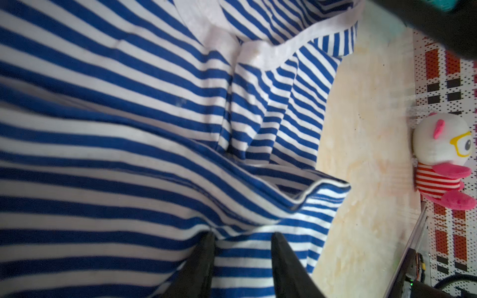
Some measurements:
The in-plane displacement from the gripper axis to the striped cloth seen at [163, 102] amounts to 37 millimeters left and 70 millimeters up.
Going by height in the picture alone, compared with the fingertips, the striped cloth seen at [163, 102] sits higher.
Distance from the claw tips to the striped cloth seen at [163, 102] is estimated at 81 millimeters.
